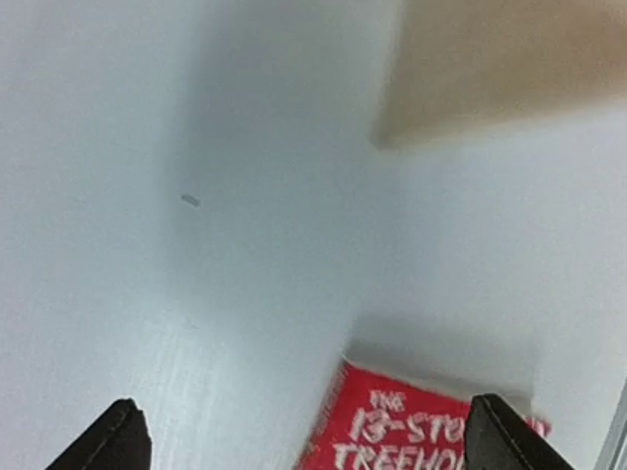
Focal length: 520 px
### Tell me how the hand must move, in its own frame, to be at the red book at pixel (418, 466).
6.0 cm to the right, 16.2 cm down and 8.3 cm forward

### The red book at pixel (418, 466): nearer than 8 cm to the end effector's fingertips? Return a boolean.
False

